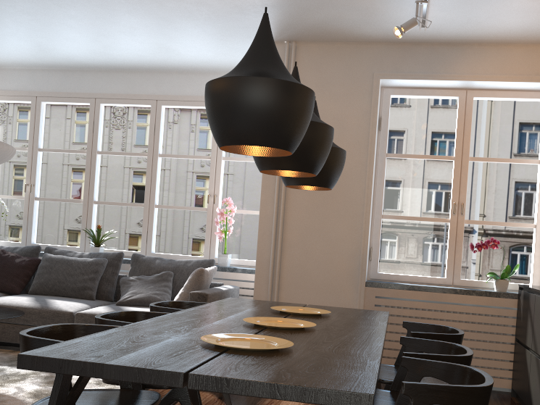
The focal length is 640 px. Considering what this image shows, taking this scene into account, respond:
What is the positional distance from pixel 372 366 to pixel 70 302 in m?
3.95

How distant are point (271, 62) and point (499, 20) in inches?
117

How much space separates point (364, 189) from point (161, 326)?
2936 millimetres

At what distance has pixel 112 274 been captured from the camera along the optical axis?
6037mm

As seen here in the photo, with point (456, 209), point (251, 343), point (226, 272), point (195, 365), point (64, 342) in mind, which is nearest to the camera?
point (195, 365)

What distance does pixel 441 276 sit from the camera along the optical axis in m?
53.5

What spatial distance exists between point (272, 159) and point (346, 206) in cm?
248

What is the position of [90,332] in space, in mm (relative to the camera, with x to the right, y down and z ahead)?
(-770, 559, 2722)

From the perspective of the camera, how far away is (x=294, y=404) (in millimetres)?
4229

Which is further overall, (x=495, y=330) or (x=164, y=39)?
(x=164, y=39)

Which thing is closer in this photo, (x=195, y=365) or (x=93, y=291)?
(x=195, y=365)

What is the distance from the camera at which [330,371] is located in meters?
2.01

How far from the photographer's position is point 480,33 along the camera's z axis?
499 cm

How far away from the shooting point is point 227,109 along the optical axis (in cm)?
226

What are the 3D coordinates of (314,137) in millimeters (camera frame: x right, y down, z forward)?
(201, -294, 2933)

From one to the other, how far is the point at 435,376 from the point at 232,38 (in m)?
3.89

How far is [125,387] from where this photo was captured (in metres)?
2.71

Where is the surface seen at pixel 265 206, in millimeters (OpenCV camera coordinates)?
(-37, 39, 5484)

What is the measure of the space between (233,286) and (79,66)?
296 centimetres

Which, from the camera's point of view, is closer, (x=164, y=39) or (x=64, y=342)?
(x=64, y=342)

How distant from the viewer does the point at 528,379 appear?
4.38 metres

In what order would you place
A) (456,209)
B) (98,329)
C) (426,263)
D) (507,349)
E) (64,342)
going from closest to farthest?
1. (64,342)
2. (98,329)
3. (507,349)
4. (456,209)
5. (426,263)

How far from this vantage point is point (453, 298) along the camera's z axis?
511 centimetres
